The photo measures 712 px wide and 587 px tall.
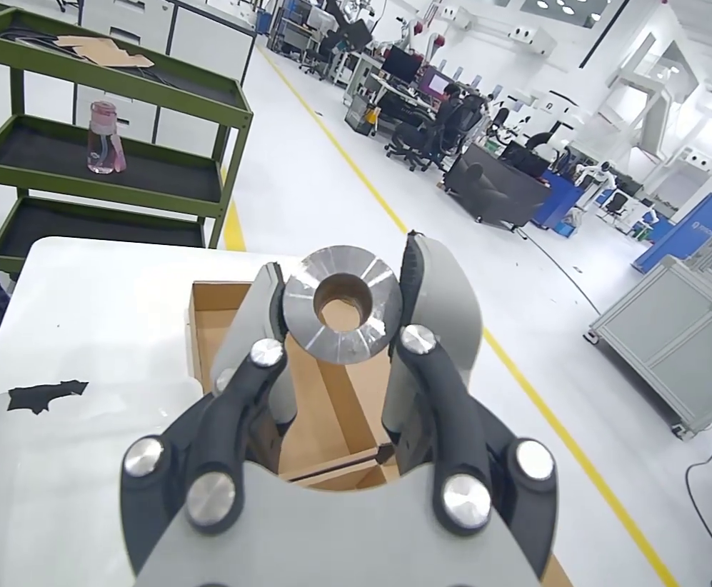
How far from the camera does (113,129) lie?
3.137 ft

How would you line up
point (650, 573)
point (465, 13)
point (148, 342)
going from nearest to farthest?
1. point (148, 342)
2. point (650, 573)
3. point (465, 13)

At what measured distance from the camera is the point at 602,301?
119.68 inches

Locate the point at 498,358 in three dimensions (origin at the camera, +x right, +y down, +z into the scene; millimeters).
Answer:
(745, 347, 1823)

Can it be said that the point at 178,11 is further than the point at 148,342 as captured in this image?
Yes

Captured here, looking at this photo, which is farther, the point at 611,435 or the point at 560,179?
the point at 560,179

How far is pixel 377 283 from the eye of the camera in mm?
118

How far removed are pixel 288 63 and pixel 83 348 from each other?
6.463 m

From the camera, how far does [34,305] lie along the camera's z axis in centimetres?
47.9

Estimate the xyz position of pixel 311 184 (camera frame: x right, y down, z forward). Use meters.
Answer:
(-0.337, -0.792, 2.433)

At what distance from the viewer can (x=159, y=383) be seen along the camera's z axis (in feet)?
1.272

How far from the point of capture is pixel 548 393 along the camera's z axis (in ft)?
5.843

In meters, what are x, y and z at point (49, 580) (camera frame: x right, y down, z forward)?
(-0.291, 0.274, 0.307)

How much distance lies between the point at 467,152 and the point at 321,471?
3722 mm

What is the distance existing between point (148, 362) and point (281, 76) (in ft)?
17.280

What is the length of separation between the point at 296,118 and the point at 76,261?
3366 mm

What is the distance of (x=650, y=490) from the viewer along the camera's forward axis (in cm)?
154.4

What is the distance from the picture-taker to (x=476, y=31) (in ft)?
16.539

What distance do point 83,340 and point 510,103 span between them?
4298mm

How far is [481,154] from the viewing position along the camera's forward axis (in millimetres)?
3326

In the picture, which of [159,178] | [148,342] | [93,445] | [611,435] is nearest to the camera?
[93,445]

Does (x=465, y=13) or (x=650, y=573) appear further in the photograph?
(x=465, y=13)
